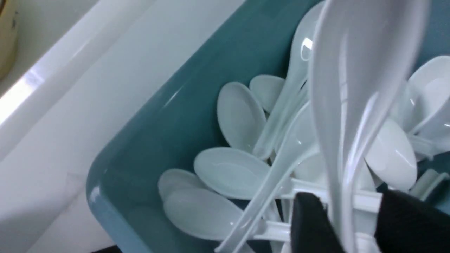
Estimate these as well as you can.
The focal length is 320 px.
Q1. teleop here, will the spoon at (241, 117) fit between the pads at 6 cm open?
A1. yes

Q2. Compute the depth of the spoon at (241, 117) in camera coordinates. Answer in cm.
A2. 27.1

